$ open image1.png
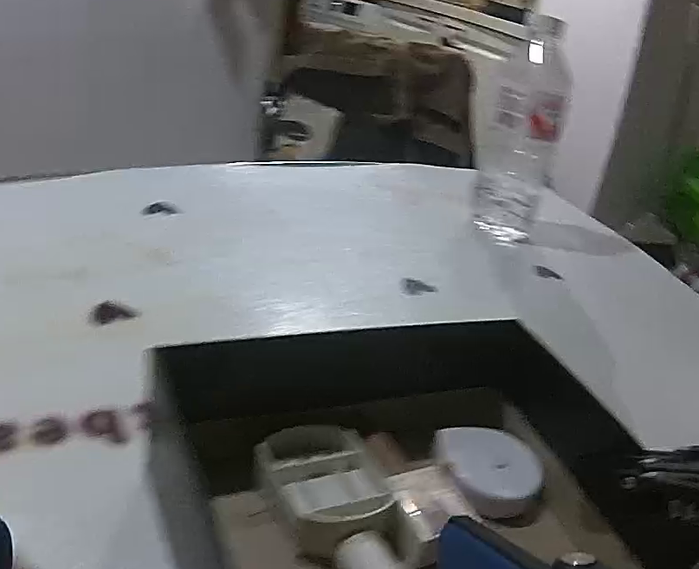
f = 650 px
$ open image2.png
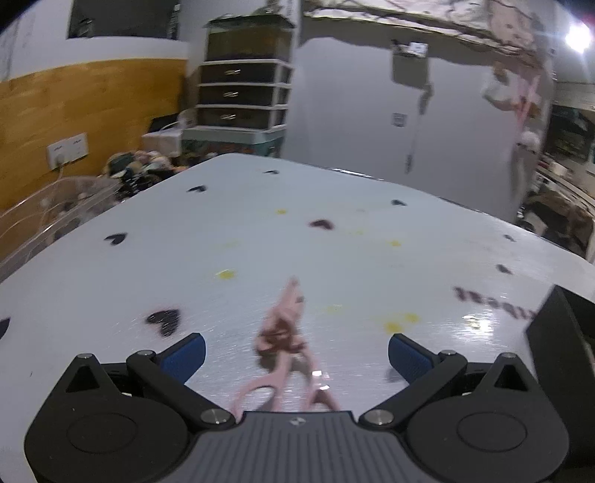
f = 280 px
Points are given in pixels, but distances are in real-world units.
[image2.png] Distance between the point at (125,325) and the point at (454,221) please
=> 527 mm.
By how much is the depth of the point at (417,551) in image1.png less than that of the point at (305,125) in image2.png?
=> 821 mm.
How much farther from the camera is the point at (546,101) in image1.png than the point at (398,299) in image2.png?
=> 312 mm.
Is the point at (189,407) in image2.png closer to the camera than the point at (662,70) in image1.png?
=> Yes.
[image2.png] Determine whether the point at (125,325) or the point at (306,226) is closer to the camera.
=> The point at (125,325).
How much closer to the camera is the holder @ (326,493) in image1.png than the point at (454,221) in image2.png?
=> 188 mm.
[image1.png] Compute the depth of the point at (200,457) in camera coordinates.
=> 285 mm.
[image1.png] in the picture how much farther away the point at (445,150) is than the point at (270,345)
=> 1107 mm.
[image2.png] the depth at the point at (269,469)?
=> 44 mm.
